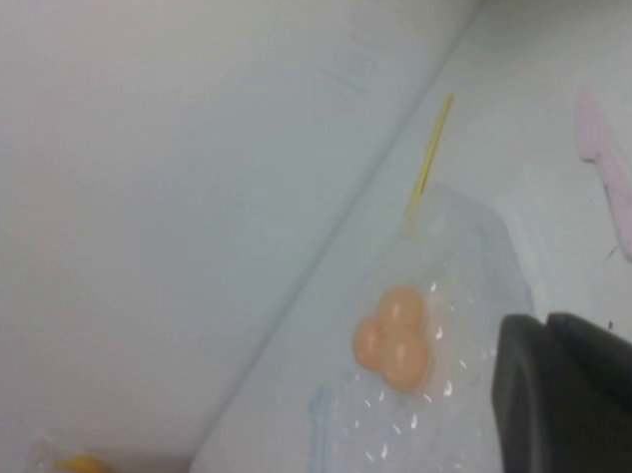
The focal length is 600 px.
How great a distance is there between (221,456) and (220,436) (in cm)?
5.1

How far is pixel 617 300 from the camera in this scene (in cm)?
34.5

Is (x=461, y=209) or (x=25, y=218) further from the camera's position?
(x=25, y=218)

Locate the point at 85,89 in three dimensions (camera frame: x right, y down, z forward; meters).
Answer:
(-0.256, -0.164, 0.675)

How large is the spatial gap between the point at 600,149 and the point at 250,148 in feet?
1.434

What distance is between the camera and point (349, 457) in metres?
0.566

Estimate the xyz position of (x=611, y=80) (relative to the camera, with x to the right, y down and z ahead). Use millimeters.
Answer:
(204, -108, 425)

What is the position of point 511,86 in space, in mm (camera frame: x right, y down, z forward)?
(179, -138, 560)

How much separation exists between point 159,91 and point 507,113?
0.382 metres

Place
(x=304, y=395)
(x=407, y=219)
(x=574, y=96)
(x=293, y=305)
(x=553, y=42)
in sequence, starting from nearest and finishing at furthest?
(x=574, y=96)
(x=553, y=42)
(x=407, y=219)
(x=304, y=395)
(x=293, y=305)

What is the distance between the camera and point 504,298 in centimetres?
43.7

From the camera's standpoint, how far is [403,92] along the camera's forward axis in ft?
2.424

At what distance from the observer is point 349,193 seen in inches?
31.65

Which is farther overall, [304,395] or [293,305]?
[293,305]

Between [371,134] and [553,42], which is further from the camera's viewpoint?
[371,134]

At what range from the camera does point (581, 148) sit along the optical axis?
0.428 metres

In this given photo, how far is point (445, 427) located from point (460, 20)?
1.545 ft

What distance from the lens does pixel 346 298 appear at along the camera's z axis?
2.354 feet

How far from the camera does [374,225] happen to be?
2.386 feet

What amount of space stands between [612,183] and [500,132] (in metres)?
0.176

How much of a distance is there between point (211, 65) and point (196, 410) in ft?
1.831

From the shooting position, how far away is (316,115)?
0.739 meters

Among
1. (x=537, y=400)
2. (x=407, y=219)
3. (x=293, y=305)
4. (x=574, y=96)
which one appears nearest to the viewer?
(x=537, y=400)
